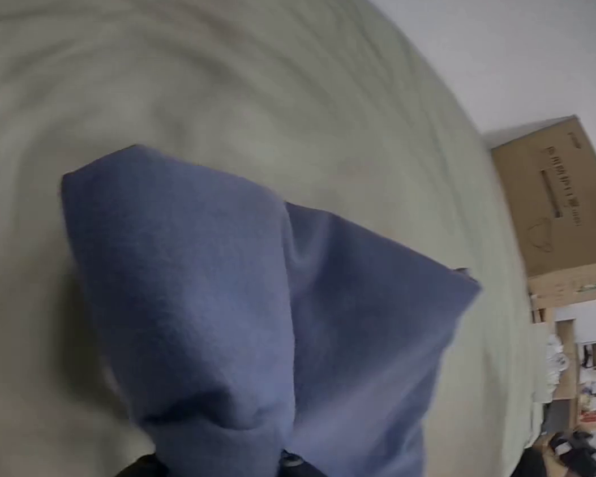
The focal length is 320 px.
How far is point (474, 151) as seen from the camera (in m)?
0.873

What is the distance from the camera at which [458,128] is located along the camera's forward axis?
79.8 centimetres

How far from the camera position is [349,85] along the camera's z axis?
353 millimetres

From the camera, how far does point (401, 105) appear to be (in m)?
0.463

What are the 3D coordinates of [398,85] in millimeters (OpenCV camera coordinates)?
(175, -258, 499)

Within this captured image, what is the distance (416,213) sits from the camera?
1.175 feet

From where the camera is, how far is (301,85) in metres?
0.284

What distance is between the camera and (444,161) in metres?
0.526

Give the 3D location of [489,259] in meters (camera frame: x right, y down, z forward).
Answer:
(0.378, 0.020, 0.576)

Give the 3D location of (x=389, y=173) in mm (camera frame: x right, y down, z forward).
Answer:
(98, -71, 339)

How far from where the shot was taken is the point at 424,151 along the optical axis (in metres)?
0.458

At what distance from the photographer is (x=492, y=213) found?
76.2cm
